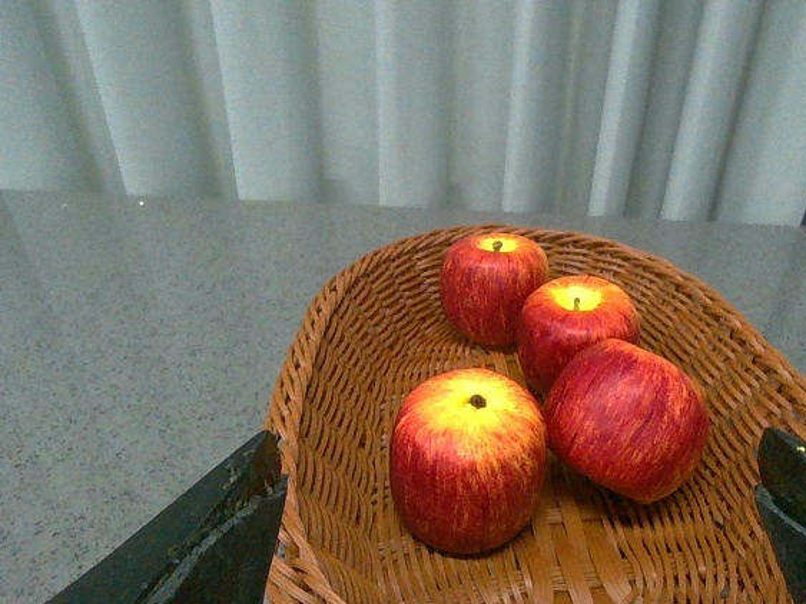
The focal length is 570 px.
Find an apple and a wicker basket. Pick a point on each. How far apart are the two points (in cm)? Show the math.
Apple: at (468, 437), depth ≈ 22.1 cm
Wicker basket: at (606, 573), depth ≈ 23.6 cm
Offset in the image plane ≈ 8.3 cm
Depth offset = 23.6 − 22.1 = 1.5 cm
Straight-line distance = √(offset in the image plane² + depth offset²) = √(8.3² + 1.5²) = 8.4 cm
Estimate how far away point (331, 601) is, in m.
0.161
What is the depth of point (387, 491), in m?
0.270
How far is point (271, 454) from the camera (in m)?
0.091
